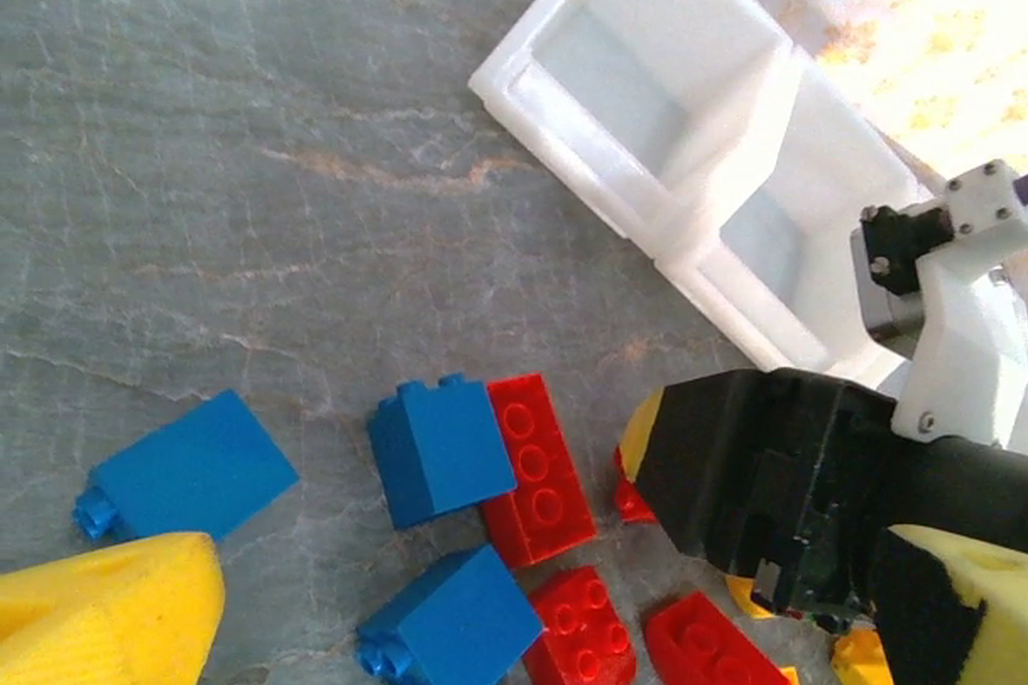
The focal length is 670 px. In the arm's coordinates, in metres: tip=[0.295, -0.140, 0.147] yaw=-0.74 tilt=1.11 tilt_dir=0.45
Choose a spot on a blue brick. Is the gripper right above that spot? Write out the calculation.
Blue brick: pixel (448, 636)
Where the gripper would land: (265, 636)
Offset right in the image ≈ 0.042 m
Offset up in the image ≈ -0.001 m
Image right, in the arm's axes = (cos(yaw), sin(yaw)) = (cos(-0.74), sin(-0.74)) = (0.738, -0.674)
Image up, in the arm's axes = (-sin(yaw), cos(yaw)) = (0.674, 0.738)
Move = offset right × image right + offset up × image up = 0.042 × (0.738, -0.674) + (-0.001) × (0.674, 0.738) = (0.030, -0.029) m
New position = tip + move = (0.295, -0.140) + (0.030, -0.029) = (0.325, -0.169) m
Length of the move = √(0.030² + (-0.029)²) = 0.042 m
Lined up (within 0.02 m)? 0.042 ≥ 0.02, so no
